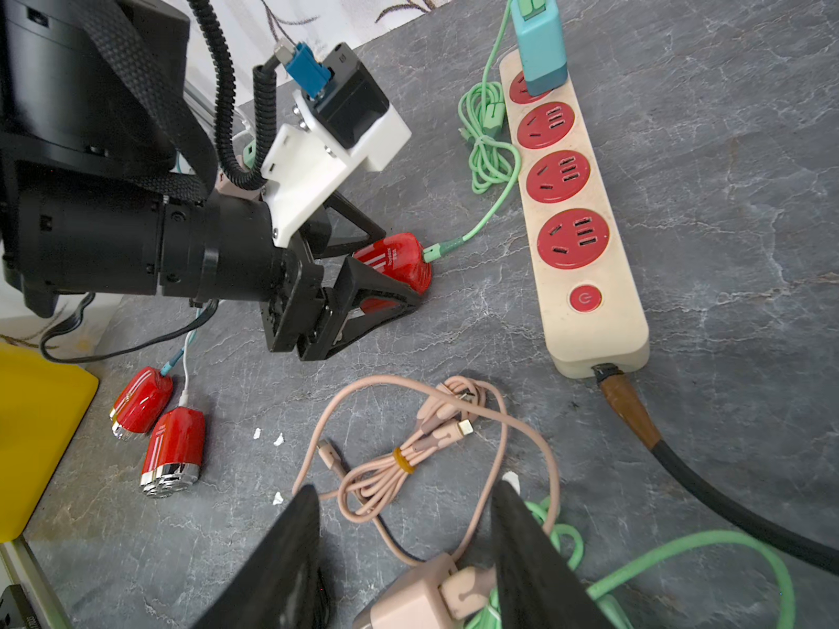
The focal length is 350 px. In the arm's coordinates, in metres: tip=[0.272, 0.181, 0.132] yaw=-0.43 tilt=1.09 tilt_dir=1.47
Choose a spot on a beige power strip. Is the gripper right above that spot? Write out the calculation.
Beige power strip: at (588, 297)
Spot straight below the gripper: (523, 520)
Error right in the picture ≈ 0.056 m
Error up in the picture ≈ 0.093 m
Picture right, in the arm's axes = (cos(yaw), sin(yaw)) = (cos(-0.43), sin(-0.43)) = (0.909, -0.417)
Picture up, in the arm's axes = (-sin(yaw), cos(yaw)) = (0.417, 0.909)
Move = error right · picture right + error up · picture up = 0.056 · (0.909, -0.417) + 0.093 · (0.417, 0.909) = (0.090, 0.061) m
Goal = tip + move = (0.272, 0.181) + (0.090, 0.061) = (0.362, 0.242) m
Distance to move = √(0.090² + 0.061²) = 0.109 m
Lined up (within 0.02 m)? 0.109 ≥ 0.02, so no
